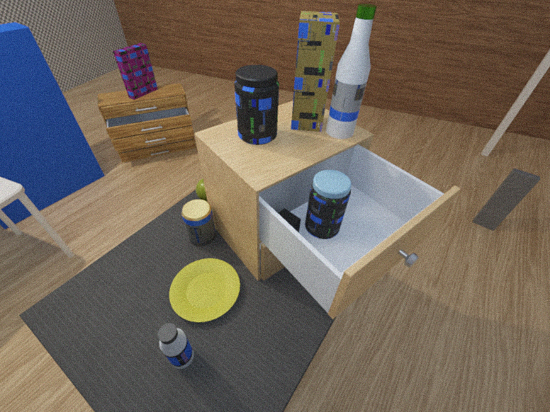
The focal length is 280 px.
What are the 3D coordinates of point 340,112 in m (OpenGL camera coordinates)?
(0.131, 0.187, -0.558)

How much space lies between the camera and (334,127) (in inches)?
23.02

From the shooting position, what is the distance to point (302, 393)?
1.041m

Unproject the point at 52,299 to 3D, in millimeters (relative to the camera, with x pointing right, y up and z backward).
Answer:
(-504, -213, -626)

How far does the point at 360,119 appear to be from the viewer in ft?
8.416

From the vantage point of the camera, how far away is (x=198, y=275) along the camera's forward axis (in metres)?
0.677

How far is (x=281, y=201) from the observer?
1.927 ft

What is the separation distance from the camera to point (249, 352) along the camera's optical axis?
563mm

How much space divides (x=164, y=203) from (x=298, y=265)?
1438 mm

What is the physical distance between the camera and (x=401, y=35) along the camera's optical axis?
2301 mm

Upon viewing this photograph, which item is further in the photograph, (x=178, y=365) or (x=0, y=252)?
(x=0, y=252)

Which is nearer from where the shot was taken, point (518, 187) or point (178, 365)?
point (178, 365)

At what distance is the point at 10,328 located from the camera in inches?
45.96

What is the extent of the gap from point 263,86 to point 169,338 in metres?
0.455

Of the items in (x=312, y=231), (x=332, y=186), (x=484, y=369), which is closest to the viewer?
(x=332, y=186)

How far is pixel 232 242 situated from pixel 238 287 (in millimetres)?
116

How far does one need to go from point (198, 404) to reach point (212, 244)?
357mm
